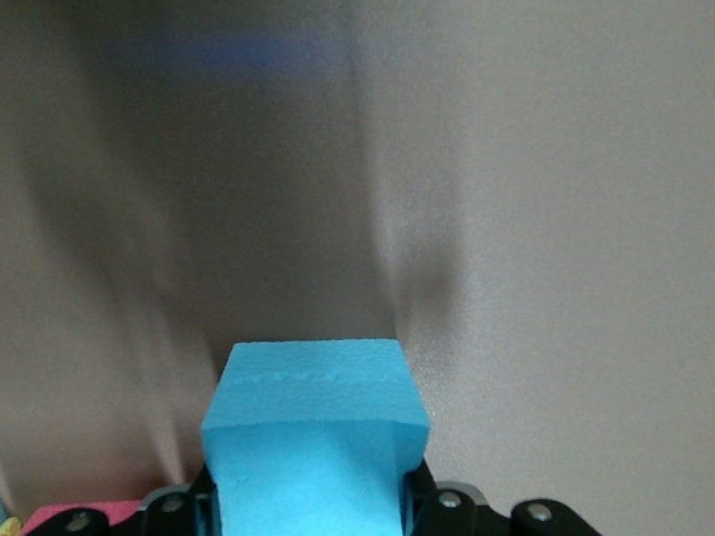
What distance separates the spot at column 18, row 201 from the camera?
Options: 162mm | 89mm
162mm
Work out whether the spot at column 48, row 84 or the spot at column 698, row 495 is the more distant one.
Options: the spot at column 48, row 84 | the spot at column 698, row 495
the spot at column 698, row 495
quick check: the spot at column 265, row 503 or the spot at column 81, row 244 closer to cam?
Options: the spot at column 81, row 244 | the spot at column 265, row 503
the spot at column 265, row 503
Where along the depth axis is the spot at column 284, row 235, counting from the camera?
Options: 166mm | 860mm | 287mm | 497mm
166mm
